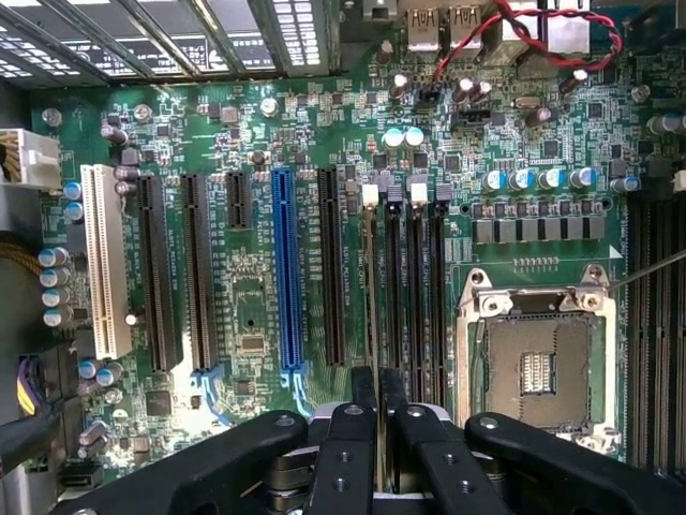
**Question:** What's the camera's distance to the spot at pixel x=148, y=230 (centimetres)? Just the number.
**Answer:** 19

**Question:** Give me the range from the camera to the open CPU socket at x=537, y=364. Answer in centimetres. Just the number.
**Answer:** 20

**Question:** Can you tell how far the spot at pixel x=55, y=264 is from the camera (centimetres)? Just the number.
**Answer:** 19

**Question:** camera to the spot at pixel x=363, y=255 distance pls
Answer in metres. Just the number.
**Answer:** 0.20

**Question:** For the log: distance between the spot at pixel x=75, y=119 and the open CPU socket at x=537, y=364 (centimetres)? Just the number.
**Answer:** 25

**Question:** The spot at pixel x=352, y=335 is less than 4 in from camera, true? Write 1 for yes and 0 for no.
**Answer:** 0

